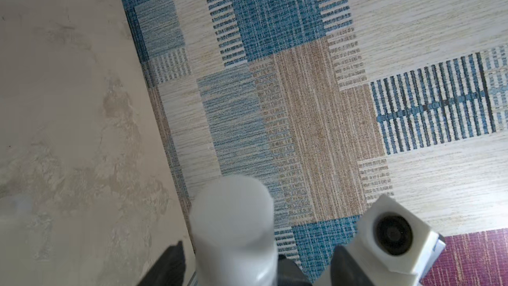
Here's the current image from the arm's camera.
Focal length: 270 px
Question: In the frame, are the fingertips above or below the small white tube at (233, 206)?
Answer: Below.

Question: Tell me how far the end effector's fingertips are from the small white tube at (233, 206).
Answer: Roughly 3.0 cm.

